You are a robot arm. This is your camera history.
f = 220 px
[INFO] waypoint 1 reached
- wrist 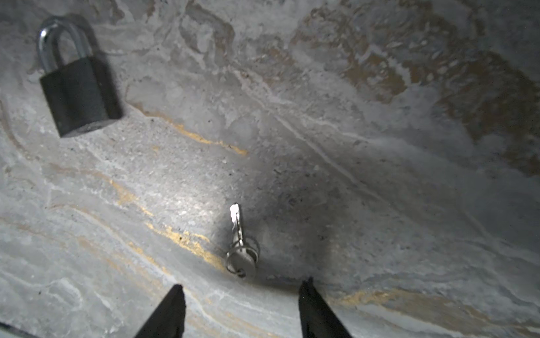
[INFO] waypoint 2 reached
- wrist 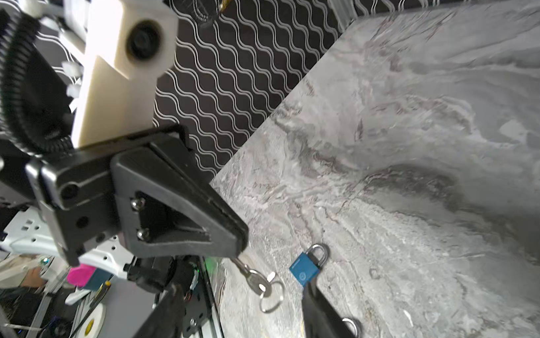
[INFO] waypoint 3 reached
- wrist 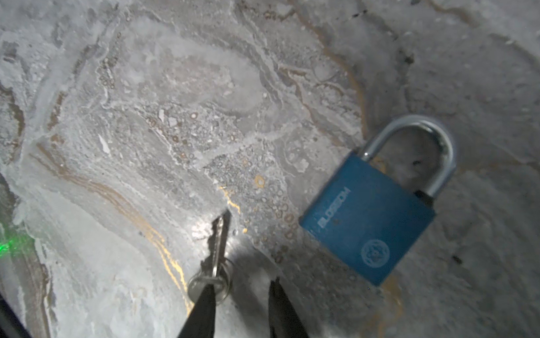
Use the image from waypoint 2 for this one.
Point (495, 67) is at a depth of 36.8 cm.
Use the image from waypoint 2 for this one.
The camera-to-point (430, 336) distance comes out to 24.8 cm.
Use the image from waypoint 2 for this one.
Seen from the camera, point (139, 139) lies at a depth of 13.2 cm.
